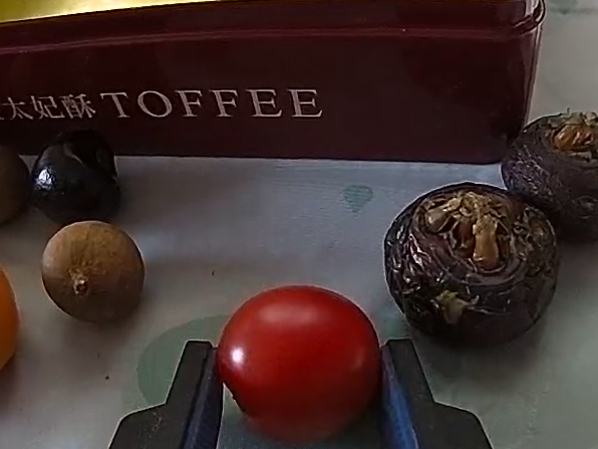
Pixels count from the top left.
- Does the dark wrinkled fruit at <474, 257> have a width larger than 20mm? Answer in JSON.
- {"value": true}
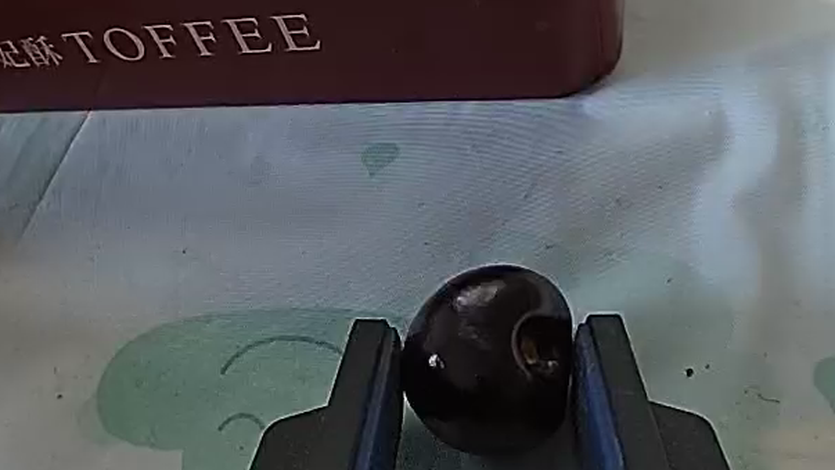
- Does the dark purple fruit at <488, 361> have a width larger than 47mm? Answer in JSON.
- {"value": false}
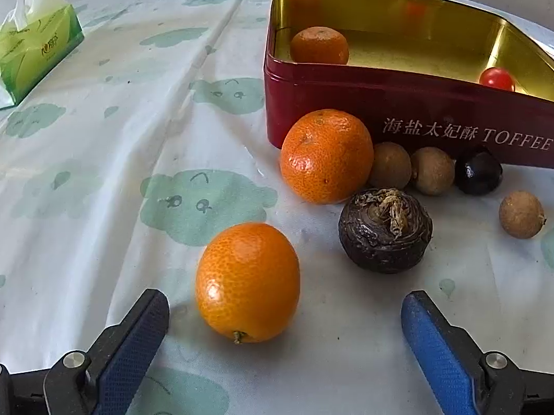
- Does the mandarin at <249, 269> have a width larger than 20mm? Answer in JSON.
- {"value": true}
